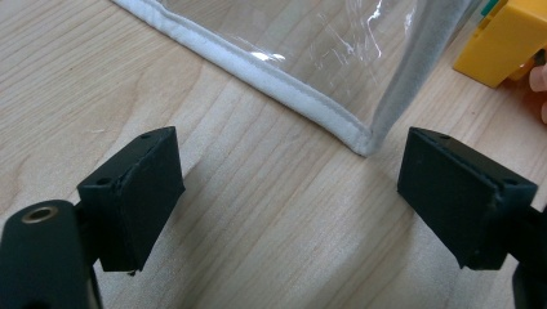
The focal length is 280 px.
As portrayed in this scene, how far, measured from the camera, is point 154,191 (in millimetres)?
74

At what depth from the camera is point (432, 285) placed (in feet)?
0.292

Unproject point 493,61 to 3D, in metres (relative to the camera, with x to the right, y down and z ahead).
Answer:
(0.088, -0.037, 0.110)

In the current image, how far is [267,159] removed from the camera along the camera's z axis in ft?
0.345

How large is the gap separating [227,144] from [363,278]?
0.217ft

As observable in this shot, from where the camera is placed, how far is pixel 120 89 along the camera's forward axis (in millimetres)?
116

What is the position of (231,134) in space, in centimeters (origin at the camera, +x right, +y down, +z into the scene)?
(-1.6, -0.8, 10.9)

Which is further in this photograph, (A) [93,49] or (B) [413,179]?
(A) [93,49]

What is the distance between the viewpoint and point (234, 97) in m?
0.116

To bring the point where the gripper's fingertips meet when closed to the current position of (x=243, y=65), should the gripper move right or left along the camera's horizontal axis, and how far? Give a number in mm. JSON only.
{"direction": "left", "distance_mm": 23}

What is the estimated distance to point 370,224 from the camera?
9.6 centimetres

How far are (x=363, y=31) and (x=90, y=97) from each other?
12.3cm

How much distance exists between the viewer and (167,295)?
0.285 feet

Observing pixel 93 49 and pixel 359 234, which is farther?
pixel 93 49

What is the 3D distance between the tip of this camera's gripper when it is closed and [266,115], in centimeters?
2.6

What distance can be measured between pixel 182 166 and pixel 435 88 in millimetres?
110

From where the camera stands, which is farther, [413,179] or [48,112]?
[48,112]

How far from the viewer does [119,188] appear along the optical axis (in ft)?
0.198

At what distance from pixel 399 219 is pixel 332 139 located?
1.47 inches

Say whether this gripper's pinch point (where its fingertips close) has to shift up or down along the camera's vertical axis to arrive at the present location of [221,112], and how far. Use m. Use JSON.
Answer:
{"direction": "up", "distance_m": 0.023}

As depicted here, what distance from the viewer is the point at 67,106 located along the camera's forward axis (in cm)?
11.3

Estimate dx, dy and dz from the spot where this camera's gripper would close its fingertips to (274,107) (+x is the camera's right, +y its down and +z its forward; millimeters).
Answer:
(-10, -26, 2)

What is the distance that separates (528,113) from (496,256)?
8.7 cm

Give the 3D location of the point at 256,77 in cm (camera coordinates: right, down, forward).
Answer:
(-0.7, -3.1, 11.5)
